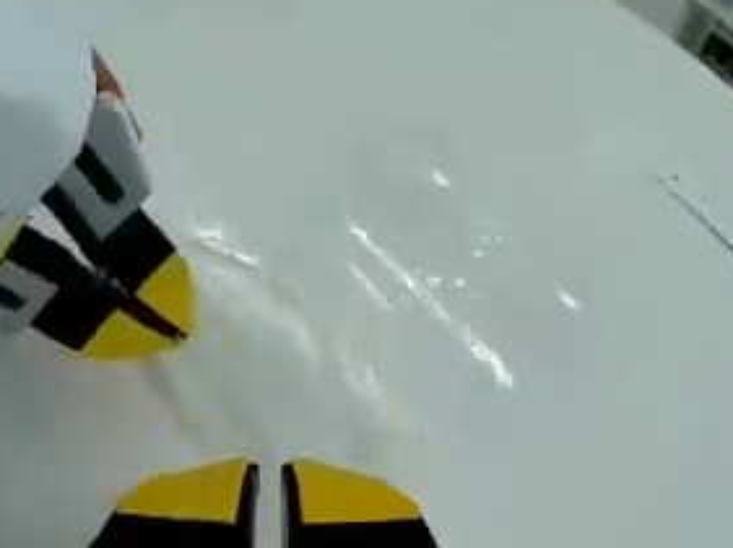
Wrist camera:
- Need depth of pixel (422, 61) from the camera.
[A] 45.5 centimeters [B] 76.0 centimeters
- [A]
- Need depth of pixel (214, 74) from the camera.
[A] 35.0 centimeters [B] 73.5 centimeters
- [A]
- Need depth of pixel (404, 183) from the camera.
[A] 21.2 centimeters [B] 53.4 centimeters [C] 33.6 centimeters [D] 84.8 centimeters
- [C]
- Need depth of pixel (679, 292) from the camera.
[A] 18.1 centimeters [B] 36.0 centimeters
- [B]
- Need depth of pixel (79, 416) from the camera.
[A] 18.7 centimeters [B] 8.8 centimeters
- [A]
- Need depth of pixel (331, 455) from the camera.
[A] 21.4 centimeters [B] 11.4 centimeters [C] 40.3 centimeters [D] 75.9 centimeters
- [A]
